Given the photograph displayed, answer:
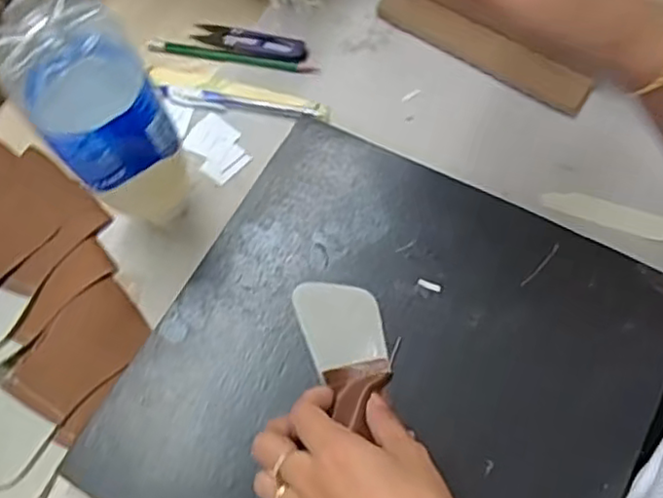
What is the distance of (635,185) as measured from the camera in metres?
0.489

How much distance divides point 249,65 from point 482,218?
0.755 feet

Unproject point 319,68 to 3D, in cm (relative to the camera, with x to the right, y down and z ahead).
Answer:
(-0.9, -14.7, 54.0)

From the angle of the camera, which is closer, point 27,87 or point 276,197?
point 27,87

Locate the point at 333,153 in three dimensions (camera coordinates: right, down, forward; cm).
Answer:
(0.2, -7.0, 48.9)

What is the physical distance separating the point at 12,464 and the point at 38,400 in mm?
42

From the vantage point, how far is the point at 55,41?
0.317 m

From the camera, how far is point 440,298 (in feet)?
1.461

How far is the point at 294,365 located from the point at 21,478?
184 mm

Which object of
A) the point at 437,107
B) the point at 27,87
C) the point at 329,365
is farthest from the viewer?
the point at 437,107

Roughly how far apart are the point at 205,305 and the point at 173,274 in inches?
2.03

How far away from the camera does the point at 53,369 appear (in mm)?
452

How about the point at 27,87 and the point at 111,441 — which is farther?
the point at 111,441

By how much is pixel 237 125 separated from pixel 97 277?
15.7cm

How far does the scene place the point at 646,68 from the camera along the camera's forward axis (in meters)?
0.347

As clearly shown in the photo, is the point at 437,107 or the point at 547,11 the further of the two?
the point at 437,107

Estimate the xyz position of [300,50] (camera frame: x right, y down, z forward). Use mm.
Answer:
(-26, -163, 545)

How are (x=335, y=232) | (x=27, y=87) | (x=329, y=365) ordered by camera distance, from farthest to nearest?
(x=335, y=232), (x=329, y=365), (x=27, y=87)

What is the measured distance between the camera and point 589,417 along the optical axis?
1.373ft

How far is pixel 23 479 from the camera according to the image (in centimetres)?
41.9

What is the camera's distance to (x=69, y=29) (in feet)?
1.051

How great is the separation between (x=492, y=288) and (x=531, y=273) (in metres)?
0.030

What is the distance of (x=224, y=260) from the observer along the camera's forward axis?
1.518 feet
